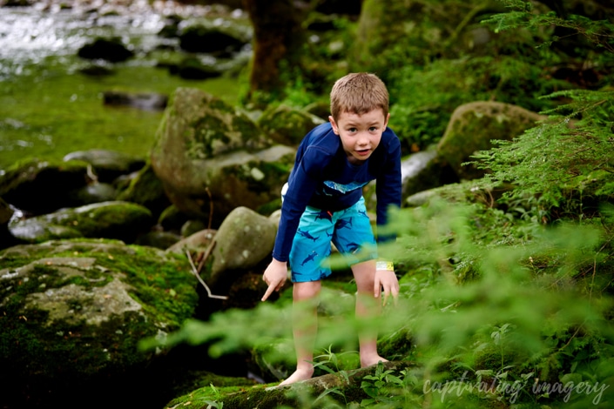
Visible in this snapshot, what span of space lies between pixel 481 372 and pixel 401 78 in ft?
20.6

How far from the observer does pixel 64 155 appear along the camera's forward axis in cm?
912

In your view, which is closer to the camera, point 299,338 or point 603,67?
point 299,338

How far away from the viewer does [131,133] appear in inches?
421

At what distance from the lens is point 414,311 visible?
2123 millimetres

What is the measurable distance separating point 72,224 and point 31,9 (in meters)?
21.3

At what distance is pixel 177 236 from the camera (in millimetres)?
6211

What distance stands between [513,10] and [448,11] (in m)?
6.55

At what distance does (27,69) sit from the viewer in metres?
14.8

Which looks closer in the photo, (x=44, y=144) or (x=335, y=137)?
(x=335, y=137)

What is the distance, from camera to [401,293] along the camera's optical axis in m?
3.44

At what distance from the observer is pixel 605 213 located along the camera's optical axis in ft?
7.15

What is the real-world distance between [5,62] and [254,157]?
12857mm

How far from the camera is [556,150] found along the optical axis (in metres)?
2.12

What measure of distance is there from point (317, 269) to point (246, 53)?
53.2ft

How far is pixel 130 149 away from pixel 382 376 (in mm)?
8263

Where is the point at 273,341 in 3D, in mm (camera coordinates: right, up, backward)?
(-226, -912, -3650)

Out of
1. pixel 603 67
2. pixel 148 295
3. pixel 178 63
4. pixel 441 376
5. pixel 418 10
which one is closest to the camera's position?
pixel 441 376

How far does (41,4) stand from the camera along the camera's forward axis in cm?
2416

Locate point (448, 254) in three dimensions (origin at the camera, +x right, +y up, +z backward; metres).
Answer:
(0.63, -0.22, -2.43)

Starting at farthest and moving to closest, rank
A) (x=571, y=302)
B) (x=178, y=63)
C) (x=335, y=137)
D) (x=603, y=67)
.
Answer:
1. (x=178, y=63)
2. (x=603, y=67)
3. (x=335, y=137)
4. (x=571, y=302)

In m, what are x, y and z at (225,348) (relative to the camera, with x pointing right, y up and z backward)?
(-0.30, -0.53, -2.01)

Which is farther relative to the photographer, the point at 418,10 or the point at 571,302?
the point at 418,10
